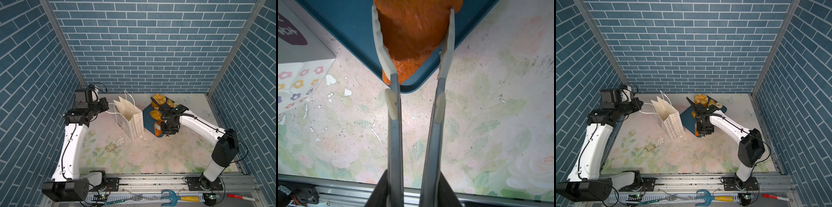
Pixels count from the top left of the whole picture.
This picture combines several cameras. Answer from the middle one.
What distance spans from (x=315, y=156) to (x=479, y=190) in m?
0.400

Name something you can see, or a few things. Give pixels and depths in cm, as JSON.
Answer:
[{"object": "dark teal tray", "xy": [353, 26], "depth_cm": 17.1}]

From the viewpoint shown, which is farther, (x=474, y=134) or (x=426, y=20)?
(x=474, y=134)

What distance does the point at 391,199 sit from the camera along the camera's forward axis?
65mm

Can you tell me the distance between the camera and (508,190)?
262mm

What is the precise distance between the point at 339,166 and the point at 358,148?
0.083 meters

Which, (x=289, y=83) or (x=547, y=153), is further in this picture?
(x=547, y=153)

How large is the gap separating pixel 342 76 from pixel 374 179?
0.783ft

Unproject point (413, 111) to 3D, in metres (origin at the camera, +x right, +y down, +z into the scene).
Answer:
(-0.005, 0.015, 0.214)

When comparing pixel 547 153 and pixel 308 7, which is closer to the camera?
pixel 308 7

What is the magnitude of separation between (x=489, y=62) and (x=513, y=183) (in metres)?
0.252

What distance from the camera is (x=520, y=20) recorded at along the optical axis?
16.2cm

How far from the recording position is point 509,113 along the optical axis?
0.669 ft

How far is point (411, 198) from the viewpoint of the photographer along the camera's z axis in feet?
0.950

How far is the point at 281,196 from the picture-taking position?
11.38 inches

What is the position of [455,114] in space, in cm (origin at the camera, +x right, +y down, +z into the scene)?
(7.0, 1.9, 21.1)

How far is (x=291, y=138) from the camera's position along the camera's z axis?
0.842 ft

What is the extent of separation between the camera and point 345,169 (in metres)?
0.278
